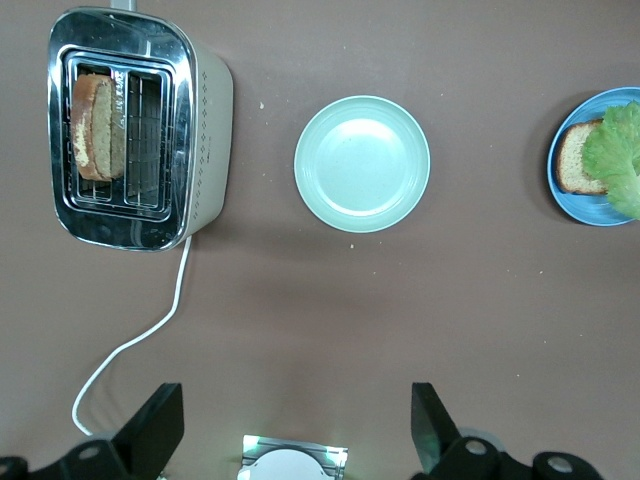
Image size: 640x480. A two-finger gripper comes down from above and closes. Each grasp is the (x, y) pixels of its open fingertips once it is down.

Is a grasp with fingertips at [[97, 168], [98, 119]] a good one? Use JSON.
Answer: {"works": false, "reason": "too_narrow"}

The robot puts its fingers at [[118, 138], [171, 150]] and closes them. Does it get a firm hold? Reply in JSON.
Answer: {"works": false, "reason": "misses"}

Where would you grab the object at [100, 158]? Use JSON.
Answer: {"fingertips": [[65, 116], [130, 166]]}

